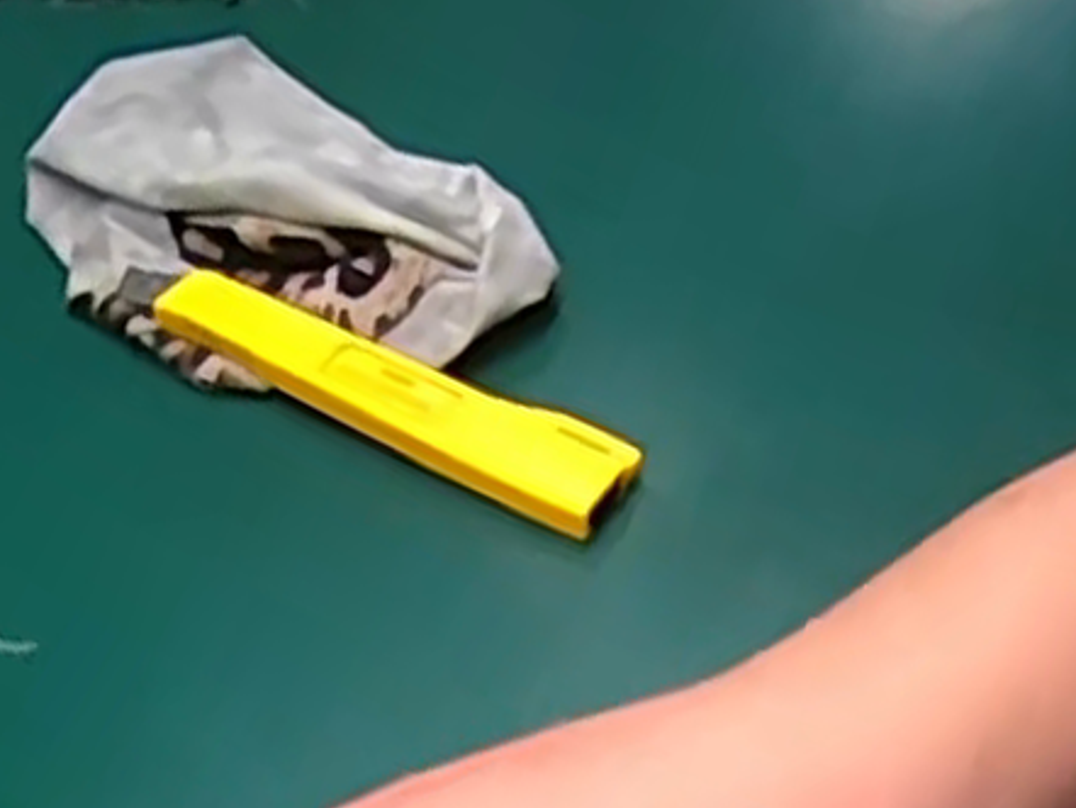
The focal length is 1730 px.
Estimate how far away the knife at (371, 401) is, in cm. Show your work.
Edge pixels: (153, 299), (620, 497)
Real size parallel to the image plane ≈ 10.6 cm
Size in the image = √((620 − 153)² + (497 − 299)²) = 507 px
Distance from the camera = focal length × real size / size in the image = 1730 × 10.6 / 507 = 36.2 cm
